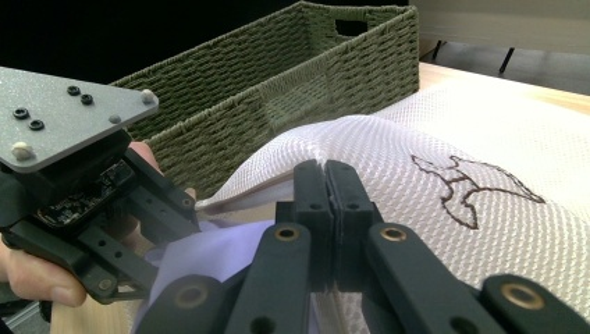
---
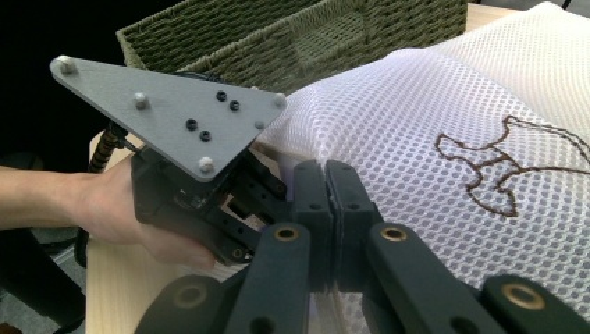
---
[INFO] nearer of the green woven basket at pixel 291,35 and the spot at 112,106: spot at 112,106
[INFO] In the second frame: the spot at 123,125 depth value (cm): 11.4
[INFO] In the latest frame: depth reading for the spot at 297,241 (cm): 6.8
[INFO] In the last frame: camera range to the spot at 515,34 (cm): 29.7
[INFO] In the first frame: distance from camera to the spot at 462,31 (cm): 134.5
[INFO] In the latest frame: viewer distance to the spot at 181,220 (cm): 16.2
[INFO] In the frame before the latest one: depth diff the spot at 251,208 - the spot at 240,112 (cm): -12.9
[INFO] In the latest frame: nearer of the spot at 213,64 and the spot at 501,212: spot at 501,212
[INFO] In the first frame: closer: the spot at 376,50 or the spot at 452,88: spot at 376,50
